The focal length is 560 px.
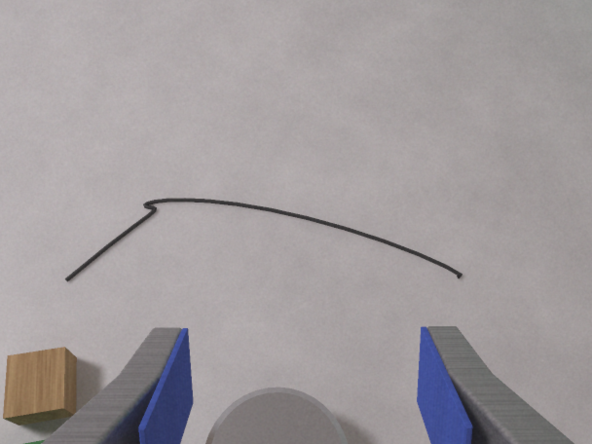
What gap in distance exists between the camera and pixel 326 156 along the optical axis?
1.525 ft

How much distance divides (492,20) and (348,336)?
0.357 metres

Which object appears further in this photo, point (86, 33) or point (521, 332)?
point (86, 33)

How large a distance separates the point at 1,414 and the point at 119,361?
0.252 ft

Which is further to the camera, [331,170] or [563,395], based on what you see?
[331,170]

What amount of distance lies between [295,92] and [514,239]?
22.2 centimetres

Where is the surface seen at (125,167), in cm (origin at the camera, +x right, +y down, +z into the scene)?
(-13.7, -4.3, 45.1)

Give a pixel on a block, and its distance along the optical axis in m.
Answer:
(40, 386), 0.342 m

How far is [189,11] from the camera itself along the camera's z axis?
0.543 meters

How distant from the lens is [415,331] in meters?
0.394

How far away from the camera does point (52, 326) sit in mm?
386

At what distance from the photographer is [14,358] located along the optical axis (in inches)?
13.77

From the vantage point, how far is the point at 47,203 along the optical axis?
1.420ft

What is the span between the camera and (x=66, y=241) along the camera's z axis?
1.369 feet

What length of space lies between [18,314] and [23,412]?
0.080m

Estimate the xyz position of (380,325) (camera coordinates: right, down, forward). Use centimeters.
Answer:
(5.9, 7.3, 39.5)

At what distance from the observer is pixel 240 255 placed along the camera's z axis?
41.7 cm
